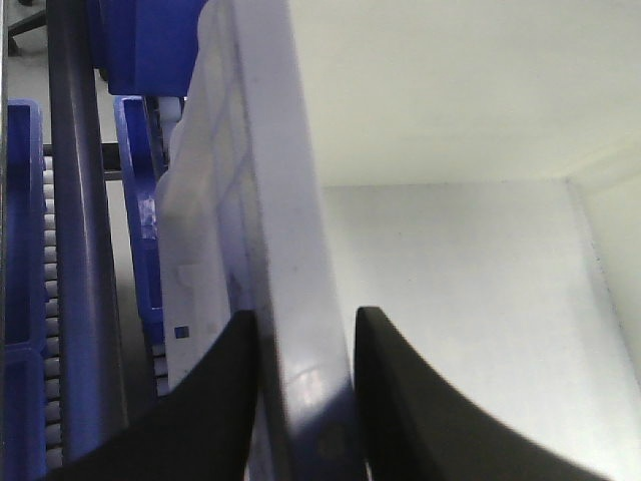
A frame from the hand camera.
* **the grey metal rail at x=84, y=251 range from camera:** 15.6 inches.
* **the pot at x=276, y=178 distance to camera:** Pot not visible.
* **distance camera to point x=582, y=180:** 17.4 inches.
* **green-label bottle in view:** Nope.
